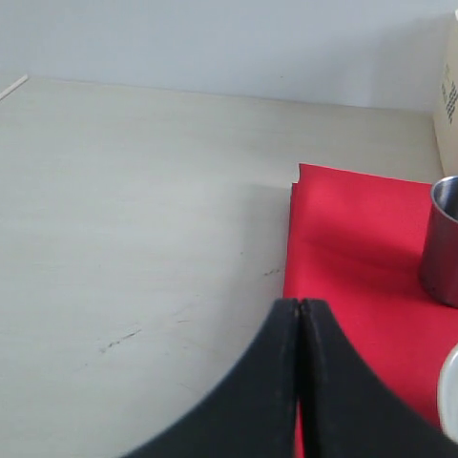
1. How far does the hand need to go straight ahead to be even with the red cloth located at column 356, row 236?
Roughly 26.9 cm ahead of the tips.
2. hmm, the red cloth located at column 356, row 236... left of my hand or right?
The answer is right.
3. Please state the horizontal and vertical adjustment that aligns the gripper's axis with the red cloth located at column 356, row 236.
You'd move 4.8 cm right and 9.3 cm down.
